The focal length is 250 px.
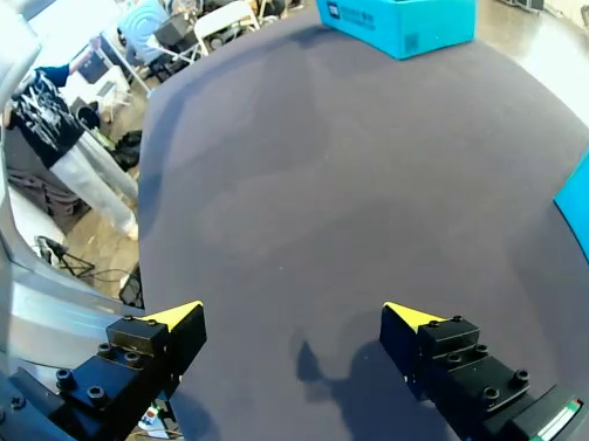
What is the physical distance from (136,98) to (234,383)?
4360 mm

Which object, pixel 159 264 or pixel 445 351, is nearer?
pixel 445 351

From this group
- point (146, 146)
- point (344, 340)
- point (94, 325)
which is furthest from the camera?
point (146, 146)

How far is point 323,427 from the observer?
0.20 m

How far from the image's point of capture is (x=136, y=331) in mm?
68

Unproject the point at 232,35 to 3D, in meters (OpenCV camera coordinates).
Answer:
(-0.799, -2.381, 2.445)

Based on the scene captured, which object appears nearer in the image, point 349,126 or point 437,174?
point 437,174

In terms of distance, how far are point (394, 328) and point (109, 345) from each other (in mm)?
120

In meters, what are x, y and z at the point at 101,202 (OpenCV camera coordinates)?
(-1.243, -0.109, 1.227)

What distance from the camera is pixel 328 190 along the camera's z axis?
32.9 cm

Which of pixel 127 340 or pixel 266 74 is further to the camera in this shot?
pixel 266 74

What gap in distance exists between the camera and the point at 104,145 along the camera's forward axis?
7.695 ft

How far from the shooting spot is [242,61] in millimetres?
596

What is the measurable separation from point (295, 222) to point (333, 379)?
0.20 meters

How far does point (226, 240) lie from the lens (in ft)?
1.13

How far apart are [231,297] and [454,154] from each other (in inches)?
14.59

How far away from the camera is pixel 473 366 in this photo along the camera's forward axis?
0.05 m

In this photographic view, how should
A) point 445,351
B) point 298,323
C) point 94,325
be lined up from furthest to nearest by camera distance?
point 94,325, point 298,323, point 445,351

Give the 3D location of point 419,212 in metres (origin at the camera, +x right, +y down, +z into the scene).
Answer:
(0.155, -0.010, 0.278)

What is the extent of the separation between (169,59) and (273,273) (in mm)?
3215

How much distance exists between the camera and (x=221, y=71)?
1.981ft

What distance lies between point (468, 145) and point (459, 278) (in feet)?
0.67

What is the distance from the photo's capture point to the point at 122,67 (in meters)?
3.20
